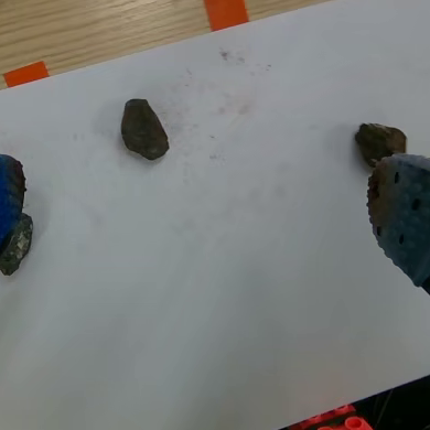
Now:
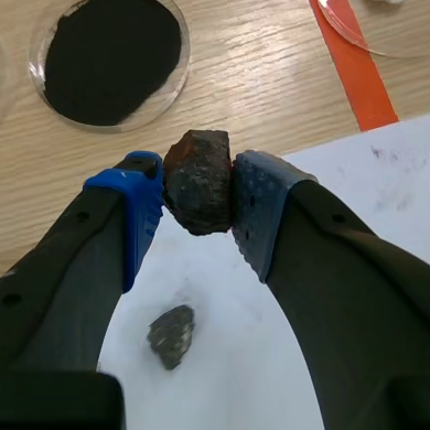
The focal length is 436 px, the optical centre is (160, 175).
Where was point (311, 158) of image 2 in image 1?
[157, 58]
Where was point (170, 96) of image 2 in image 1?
out of view
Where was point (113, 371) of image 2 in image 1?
out of view
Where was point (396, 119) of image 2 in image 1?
[247, 19]
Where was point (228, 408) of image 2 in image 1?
[70, 303]
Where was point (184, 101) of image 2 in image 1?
out of view
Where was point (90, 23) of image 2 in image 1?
out of view
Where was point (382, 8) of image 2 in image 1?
out of view
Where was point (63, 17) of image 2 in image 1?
out of view
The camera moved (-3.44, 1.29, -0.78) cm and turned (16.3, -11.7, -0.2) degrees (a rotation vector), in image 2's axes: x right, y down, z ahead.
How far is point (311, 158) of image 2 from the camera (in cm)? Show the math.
In image 1: (157, 58)
Lens distortion: small
Without the rotation = (157, 58) rotated by (-16.3, 11.7, 0.2) degrees = (247, 184)
Parallax in x = 247 − 311 = -64 px
Pixels from centre = 247 − 160 = 87 px
Depth = (focal length × move right − pixels from centre × move ahead) / parallax = (436 × (-3.44) − 87 × (-0.78)) / (-64) = (-1499.84 − (-67.86)) / (-64) = -1431.98 / (-64) = 22.4 cm
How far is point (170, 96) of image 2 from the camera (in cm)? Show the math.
In image 1: out of view, so can't triangulate
Depth ≈ 23.5 cm
